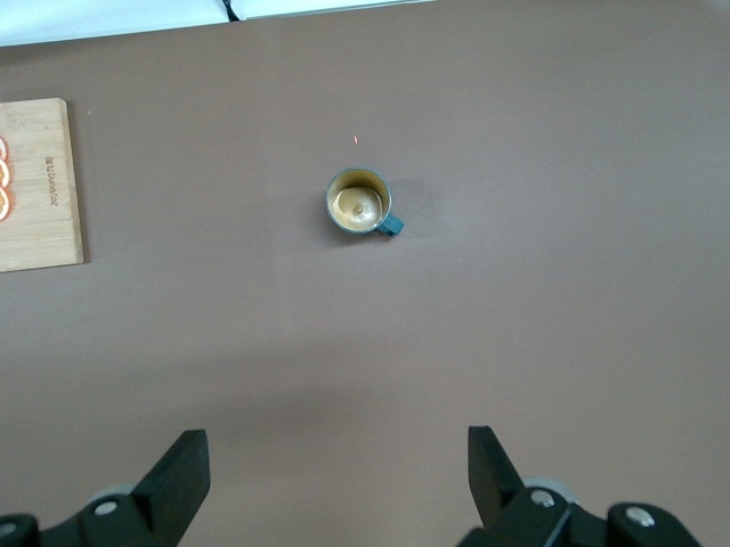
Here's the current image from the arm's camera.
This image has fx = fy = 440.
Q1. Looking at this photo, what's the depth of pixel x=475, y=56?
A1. About 64.6 centimetres from the camera.

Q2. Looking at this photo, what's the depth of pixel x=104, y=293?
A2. About 64.4 centimetres from the camera.

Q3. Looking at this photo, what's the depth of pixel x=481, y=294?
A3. About 64.8 centimetres from the camera.

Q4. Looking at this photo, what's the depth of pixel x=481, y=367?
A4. About 64.8 centimetres from the camera.

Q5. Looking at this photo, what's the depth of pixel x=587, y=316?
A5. About 64.9 centimetres from the camera.

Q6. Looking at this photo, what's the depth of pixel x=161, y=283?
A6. About 64.5 centimetres from the camera.

